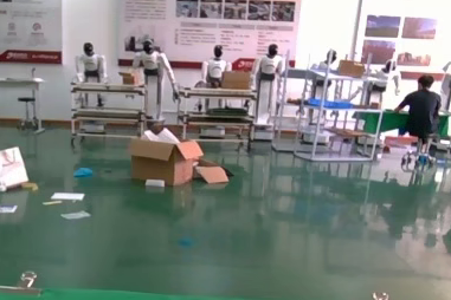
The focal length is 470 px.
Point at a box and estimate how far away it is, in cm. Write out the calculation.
Location: (156, 161)
Edge pixels: (132, 160), (194, 163)
Apparent size = √((194 − 132)² + (163 − 160)²) = 62 px
Actual size ≈ 58.5 cm
Depth = focal length × actual size / apparent size = 470 × 58.5 / 62 = 443.5 cm
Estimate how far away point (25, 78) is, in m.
6.829
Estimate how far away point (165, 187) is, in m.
4.468
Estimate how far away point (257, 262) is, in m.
3.075
